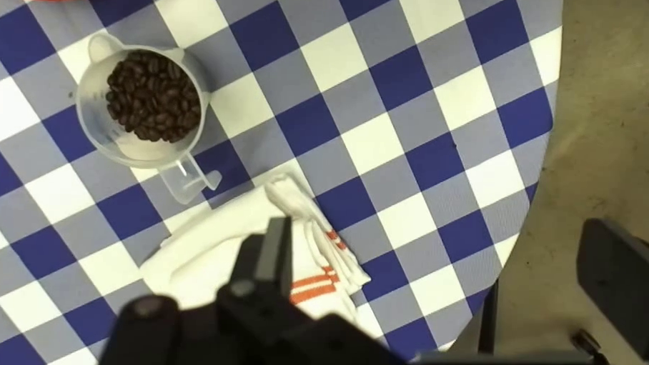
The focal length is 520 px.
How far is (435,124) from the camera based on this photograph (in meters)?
0.450

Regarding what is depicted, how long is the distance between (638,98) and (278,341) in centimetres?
138.6

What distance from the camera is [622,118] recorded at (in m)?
1.250

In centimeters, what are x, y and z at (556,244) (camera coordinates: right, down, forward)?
(60.9, 16.3, 136.4)

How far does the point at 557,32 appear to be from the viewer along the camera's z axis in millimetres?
429

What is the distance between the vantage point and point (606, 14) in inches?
45.97

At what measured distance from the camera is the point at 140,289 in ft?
1.614

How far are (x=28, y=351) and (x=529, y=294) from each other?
1243 millimetres

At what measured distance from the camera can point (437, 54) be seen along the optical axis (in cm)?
43.0

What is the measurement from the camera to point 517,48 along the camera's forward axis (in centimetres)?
43.1

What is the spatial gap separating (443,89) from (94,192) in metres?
0.312

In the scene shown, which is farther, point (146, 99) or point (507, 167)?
point (507, 167)

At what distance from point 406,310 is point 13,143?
1.244 feet

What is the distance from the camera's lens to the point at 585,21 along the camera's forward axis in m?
1.171

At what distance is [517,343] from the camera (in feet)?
4.813

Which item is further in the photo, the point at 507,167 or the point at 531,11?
the point at 507,167

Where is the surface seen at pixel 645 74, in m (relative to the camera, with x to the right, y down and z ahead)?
(0.754, -0.254, 1.215)

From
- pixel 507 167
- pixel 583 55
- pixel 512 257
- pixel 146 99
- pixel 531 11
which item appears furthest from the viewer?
pixel 512 257

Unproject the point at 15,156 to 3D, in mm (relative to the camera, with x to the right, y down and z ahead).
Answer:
(-258, -22, 445)

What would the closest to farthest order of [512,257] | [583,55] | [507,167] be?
[507,167] → [583,55] → [512,257]

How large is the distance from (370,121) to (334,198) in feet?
0.253

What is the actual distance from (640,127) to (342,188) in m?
1.101

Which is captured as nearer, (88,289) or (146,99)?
(146,99)
